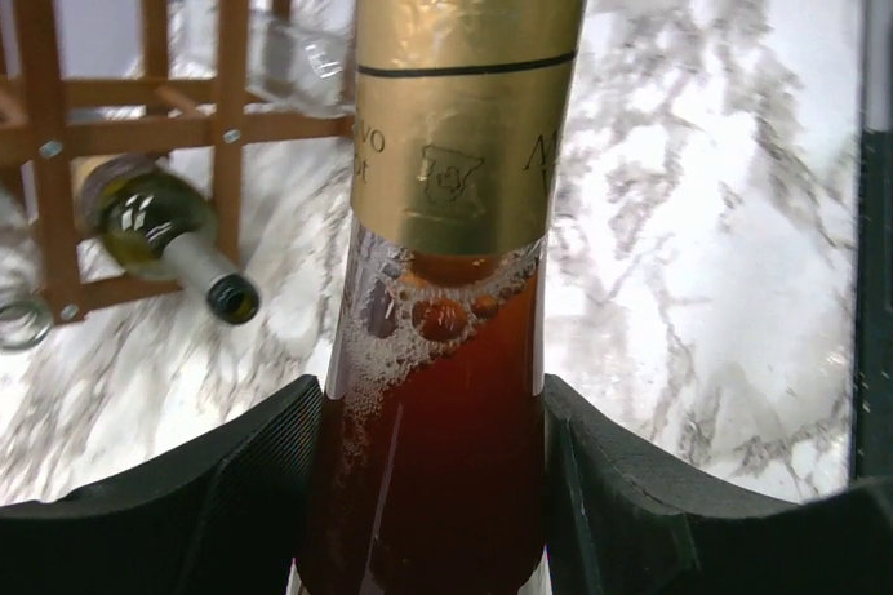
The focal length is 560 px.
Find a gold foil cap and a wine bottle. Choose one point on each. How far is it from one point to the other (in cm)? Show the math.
Gold foil cap: at (463, 61), depth ≈ 7.5 cm
Wine bottle: at (143, 212), depth ≈ 34.7 cm
Difference across the image ≈ 19.6 cm
Depth difference = 34.7 - 7.5 = 27.2 cm
Straight-line distance = √(difference across the image² + depth difference²) = √(19.6² + 27.2²) = 33.5 cm
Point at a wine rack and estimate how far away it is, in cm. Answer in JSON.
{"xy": [22, 134], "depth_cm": 29.7}
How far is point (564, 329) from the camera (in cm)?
31.7
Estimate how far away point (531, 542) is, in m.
0.110
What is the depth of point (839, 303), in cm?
27.1
